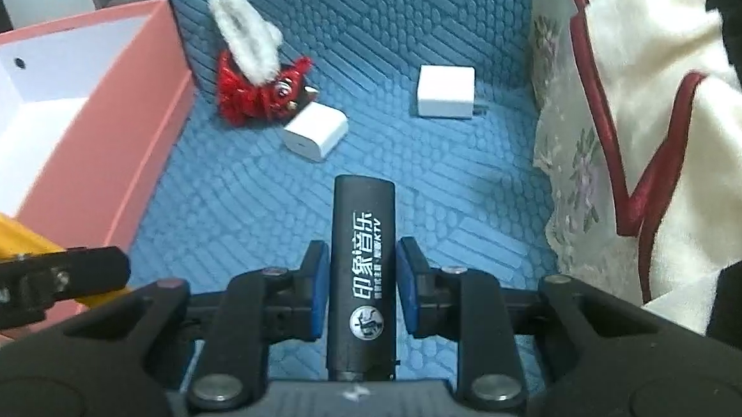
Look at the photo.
Query: Would someone who claims the white fluffy hair clip lies right of the image centre be mistaken?
[1] no
[2] yes
Result: [2] yes
Query: Which way does the pink box at <39, 142> travel if it's shoved outward, away from the photo's middle, left or right?
[1] left
[2] right
Result: [1] left
